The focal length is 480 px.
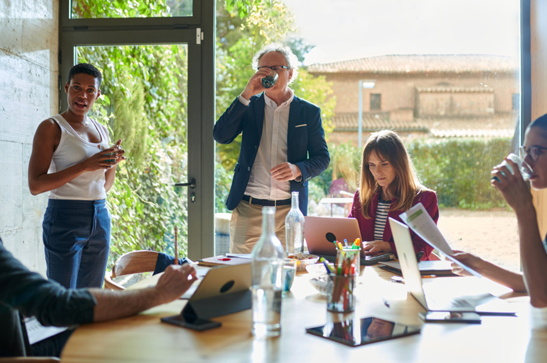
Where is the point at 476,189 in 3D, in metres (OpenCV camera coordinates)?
(1.52, 0.06, 3.61)

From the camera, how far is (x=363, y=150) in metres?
2.59

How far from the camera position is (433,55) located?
361 centimetres

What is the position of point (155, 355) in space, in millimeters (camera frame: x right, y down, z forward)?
(-239, 352, 978)

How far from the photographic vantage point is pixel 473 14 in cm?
354

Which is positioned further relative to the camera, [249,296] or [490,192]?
[490,192]

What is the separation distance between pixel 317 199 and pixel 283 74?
3.91ft

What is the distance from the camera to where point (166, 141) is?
3.64m

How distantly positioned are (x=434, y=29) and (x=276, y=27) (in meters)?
1.18

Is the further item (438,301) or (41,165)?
(41,165)

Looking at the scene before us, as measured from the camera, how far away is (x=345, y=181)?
146 inches

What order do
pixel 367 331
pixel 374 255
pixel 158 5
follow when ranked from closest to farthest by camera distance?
pixel 367 331 → pixel 374 255 → pixel 158 5

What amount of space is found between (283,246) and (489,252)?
5.97 ft

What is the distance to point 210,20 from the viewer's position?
3535 mm

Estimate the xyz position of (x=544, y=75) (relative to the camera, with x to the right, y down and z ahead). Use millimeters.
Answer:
(1898, -745, 3381)

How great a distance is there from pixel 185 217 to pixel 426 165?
1.87 meters

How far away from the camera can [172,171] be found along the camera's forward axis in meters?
3.62

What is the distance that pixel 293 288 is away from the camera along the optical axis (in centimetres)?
160

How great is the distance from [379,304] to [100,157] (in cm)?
164

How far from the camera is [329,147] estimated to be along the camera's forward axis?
12.2 feet

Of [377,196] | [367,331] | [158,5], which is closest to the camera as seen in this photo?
[367,331]

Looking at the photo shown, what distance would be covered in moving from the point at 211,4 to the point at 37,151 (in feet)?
5.72

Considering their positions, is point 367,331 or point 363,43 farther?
point 363,43
